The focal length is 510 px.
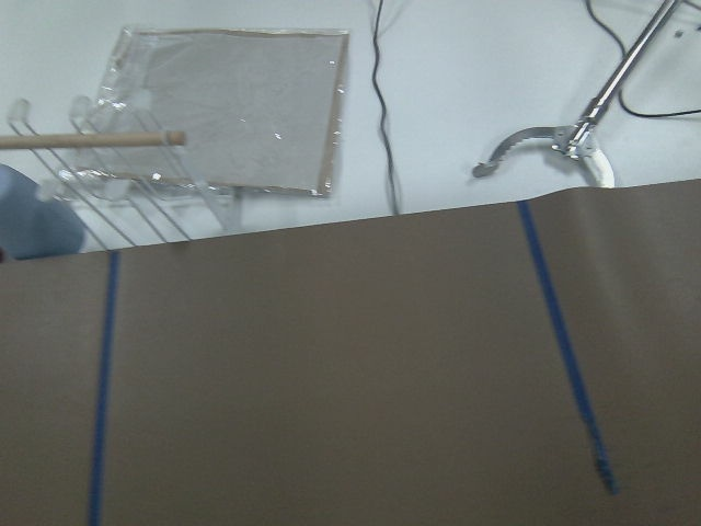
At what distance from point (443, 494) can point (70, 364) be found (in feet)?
1.128

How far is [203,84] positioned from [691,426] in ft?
2.229

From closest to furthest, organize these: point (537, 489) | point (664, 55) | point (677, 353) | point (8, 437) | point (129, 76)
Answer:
1. point (537, 489)
2. point (677, 353)
3. point (8, 437)
4. point (664, 55)
5. point (129, 76)

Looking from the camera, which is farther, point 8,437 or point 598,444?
point 8,437

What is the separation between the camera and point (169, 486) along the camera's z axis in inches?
16.20

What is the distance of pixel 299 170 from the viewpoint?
635 millimetres

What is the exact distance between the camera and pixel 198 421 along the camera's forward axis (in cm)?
43.0

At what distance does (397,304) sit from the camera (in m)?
0.454

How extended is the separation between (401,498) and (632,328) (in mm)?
236

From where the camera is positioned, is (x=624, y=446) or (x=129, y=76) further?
(x=129, y=76)

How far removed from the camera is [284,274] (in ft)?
1.563

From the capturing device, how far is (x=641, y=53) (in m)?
0.621

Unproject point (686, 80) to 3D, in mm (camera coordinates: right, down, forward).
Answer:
(429, -237, 648)

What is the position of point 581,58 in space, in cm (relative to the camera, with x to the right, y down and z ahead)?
(30.6, -27.6, 67.8)

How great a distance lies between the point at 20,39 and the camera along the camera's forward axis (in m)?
0.792

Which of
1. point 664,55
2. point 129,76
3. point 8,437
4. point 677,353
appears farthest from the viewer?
point 129,76

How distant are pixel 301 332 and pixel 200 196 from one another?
0.893 feet

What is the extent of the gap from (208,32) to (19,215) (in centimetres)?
41.2

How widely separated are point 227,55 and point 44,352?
47.2 centimetres

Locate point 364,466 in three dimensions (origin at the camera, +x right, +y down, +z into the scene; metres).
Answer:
(0.010, 0.158, 0.402)

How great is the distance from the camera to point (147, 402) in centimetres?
44.1

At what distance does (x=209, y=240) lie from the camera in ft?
1.638
